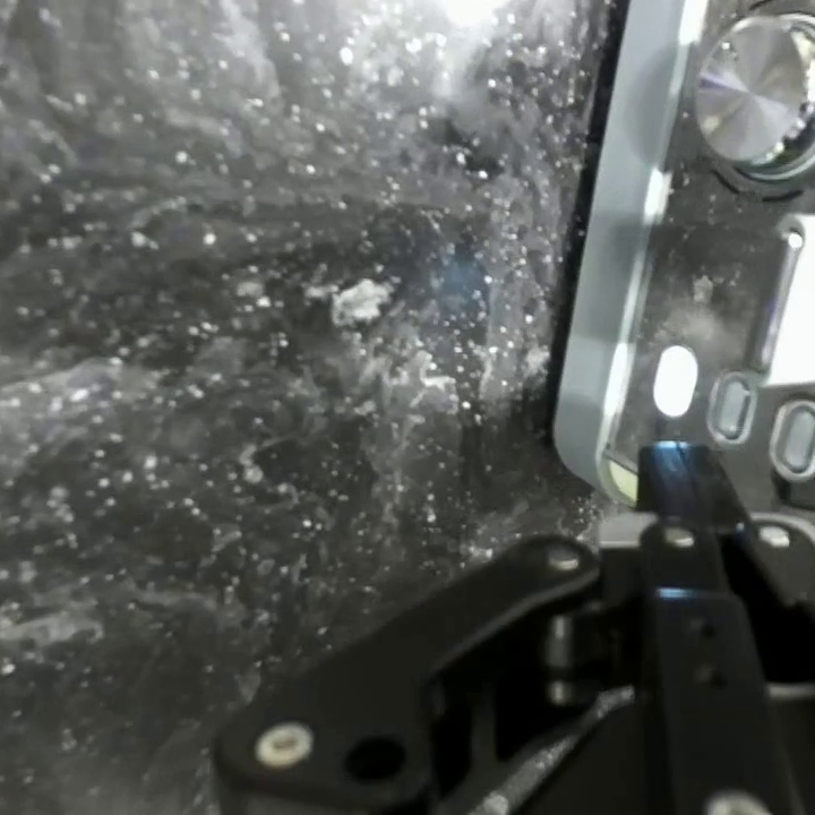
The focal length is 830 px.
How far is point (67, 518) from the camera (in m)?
0.16
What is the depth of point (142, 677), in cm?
18.9
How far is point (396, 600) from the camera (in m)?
0.23
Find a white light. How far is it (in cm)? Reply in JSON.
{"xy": [676, 377], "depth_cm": 19.3}
